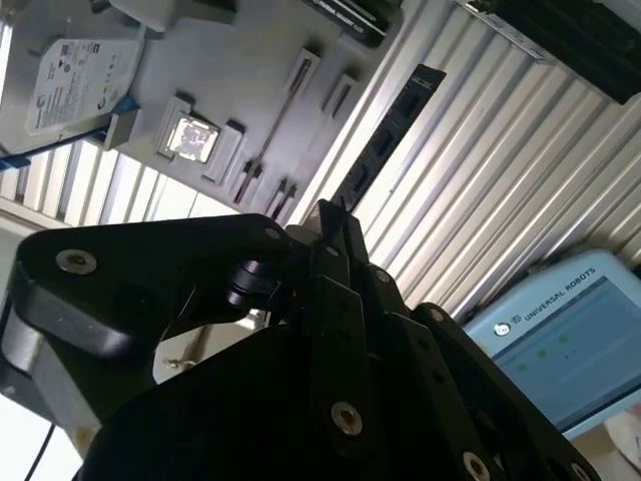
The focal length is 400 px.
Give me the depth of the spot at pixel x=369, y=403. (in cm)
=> ~6.8 cm
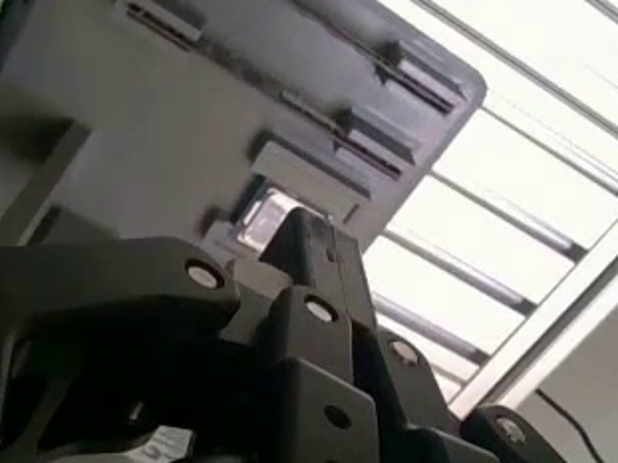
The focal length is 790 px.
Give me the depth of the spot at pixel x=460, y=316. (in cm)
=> ~42.4 cm
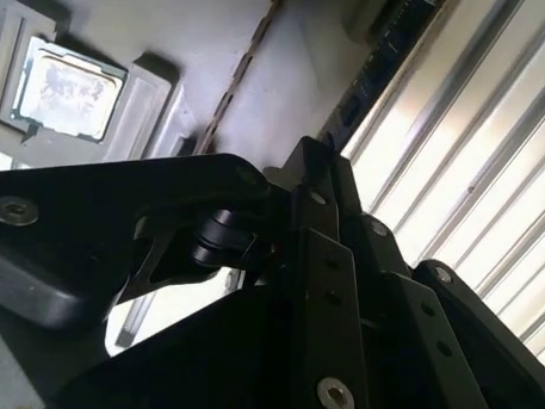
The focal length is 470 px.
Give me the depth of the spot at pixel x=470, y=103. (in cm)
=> ~19.7 cm
